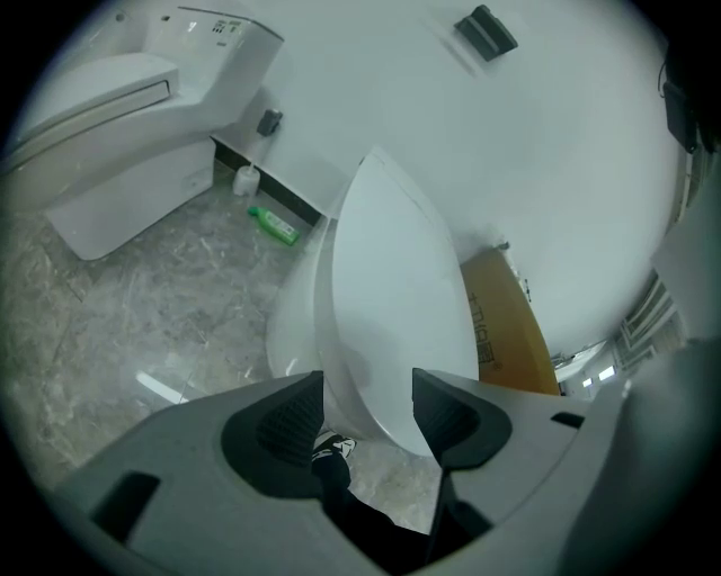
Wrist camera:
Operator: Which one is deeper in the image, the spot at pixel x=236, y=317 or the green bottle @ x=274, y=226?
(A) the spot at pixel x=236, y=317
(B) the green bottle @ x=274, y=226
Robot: (B)
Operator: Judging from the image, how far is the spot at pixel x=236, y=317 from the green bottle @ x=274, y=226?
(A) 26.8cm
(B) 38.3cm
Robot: (B)
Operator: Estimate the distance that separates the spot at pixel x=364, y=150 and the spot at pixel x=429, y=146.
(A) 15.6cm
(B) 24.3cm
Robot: (B)
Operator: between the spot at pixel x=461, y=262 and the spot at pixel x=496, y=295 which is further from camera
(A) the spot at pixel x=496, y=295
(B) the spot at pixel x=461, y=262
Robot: (B)
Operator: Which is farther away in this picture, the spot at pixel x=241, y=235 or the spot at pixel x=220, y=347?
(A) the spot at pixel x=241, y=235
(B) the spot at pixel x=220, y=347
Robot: (A)
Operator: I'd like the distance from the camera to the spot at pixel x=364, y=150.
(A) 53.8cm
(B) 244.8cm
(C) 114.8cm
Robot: (A)
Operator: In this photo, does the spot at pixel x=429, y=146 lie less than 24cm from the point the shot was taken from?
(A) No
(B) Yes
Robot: (A)
